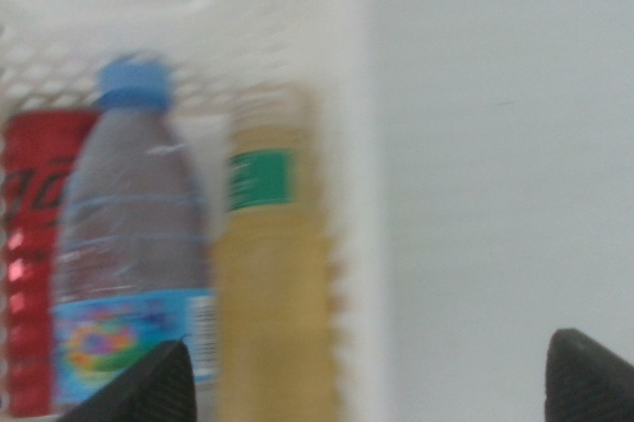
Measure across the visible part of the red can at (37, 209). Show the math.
Real size ≈ 13.9 cm
Edges: (9, 388), (54, 110)
Size in pixels = sqrt((54 - 9)^2 + (388 - 110)^2) = 282 px
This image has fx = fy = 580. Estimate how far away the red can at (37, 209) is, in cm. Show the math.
Depth = focal length * real size / size in pixels = 580 * 13.9 / 282 = 28.6 cm
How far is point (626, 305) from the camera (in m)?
0.344
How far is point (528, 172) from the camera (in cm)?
35.2
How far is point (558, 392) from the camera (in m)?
0.112
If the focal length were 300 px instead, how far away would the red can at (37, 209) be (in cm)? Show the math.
Depth = focal length * real size / size in pixels = 300 * 13.9 / 282 = 14.8 cm
